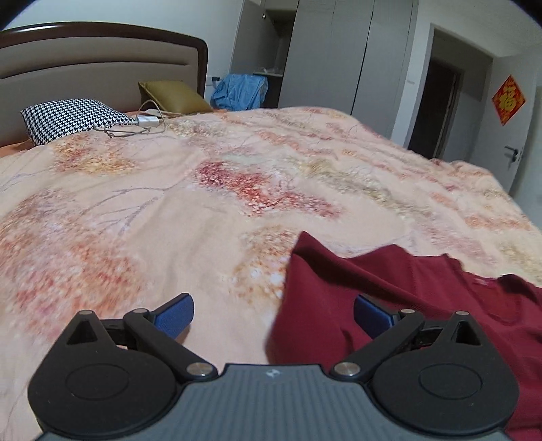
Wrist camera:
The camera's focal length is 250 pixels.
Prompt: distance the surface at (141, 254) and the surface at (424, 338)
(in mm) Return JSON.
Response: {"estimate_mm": 224}

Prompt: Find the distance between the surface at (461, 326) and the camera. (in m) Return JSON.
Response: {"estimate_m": 0.074}

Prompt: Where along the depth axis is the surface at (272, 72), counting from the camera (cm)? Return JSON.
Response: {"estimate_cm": 257.9}

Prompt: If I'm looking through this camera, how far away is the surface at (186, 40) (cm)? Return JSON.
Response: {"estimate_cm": 131.9}

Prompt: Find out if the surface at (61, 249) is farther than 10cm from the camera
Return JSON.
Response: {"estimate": true}

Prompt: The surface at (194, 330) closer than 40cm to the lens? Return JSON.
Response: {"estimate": true}

